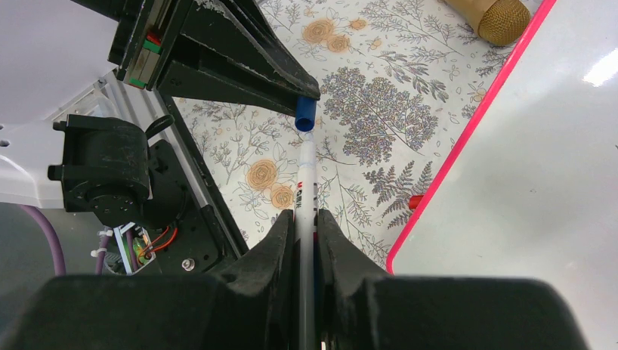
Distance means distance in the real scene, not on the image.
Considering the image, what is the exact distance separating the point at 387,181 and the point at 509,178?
149mm

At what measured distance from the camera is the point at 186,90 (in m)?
0.168

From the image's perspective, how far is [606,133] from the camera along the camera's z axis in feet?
0.536

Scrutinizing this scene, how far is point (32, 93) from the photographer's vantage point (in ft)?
1.699

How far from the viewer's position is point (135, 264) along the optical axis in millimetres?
393

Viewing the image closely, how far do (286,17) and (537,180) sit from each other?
0.413m

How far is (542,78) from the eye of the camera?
0.176 m

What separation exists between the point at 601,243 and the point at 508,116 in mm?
85

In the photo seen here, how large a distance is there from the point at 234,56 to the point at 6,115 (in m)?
0.583

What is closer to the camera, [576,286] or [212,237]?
[576,286]

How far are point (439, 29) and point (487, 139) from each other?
25.4 cm

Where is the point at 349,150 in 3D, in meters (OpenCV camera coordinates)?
(0.045, -0.028, 0.369)

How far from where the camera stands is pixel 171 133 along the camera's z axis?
0.454m

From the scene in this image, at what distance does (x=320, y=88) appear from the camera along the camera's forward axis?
414 mm

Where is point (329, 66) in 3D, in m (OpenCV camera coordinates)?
(0.026, -0.141, 0.424)

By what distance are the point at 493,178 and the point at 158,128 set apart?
0.350m

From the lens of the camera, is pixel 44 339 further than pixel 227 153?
No

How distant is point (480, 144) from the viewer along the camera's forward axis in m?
0.206

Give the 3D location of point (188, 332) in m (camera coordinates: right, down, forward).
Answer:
(-0.011, 0.014, 0.028)

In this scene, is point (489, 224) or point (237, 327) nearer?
point (237, 327)

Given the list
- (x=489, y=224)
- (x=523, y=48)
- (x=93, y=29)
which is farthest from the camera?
(x=93, y=29)

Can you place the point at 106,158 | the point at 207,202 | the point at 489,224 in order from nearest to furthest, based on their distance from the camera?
the point at 489,224
the point at 106,158
the point at 207,202

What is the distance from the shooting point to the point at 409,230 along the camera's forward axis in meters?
0.258
